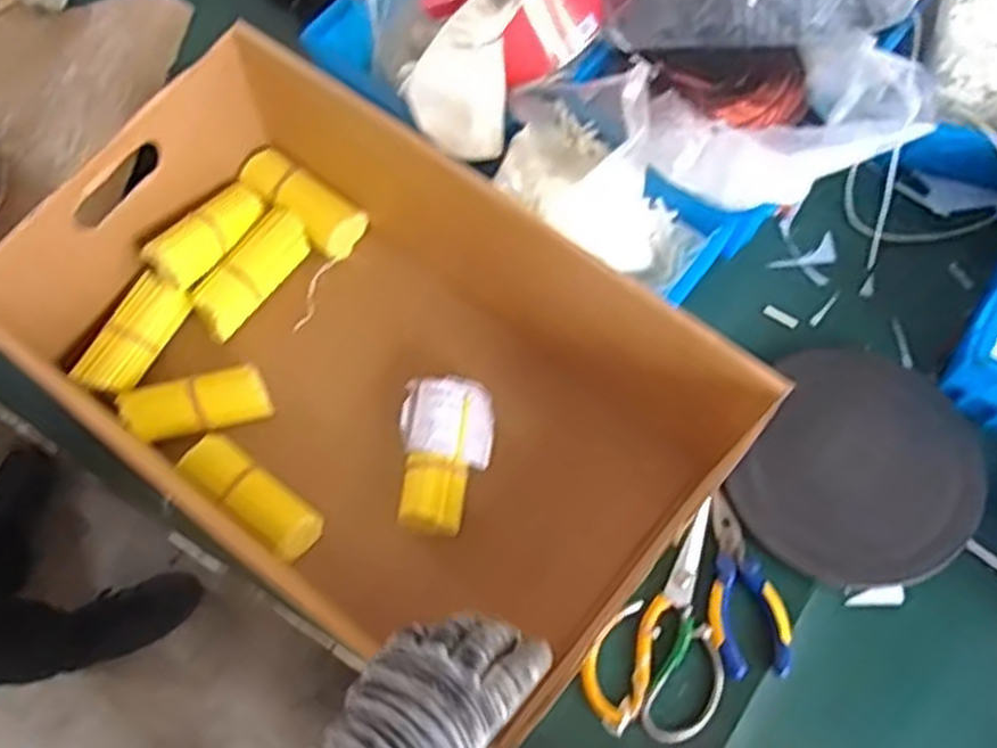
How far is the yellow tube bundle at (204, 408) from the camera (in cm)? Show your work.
Edge pixels: (120, 421), (267, 387)
Physical span ≈ 12.7 cm
Span in the image = √((267 − 120)² + (421 − 387)²) = 151 px
Focal length ≈ 830 px
Depth = focal length × physical span / span in the image = 830 × 12.7 / 151 = 69.8 cm
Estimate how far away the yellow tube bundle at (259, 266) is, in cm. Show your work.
Edge pixels: (301, 221), (204, 324)
Physical span ≈ 12.6 cm
Span in the image = √((301 − 204)² + (324 − 221)²) = 141 px
Depth = focal length × physical span / span in the image = 830 × 12.6 / 141 = 74.2 cm
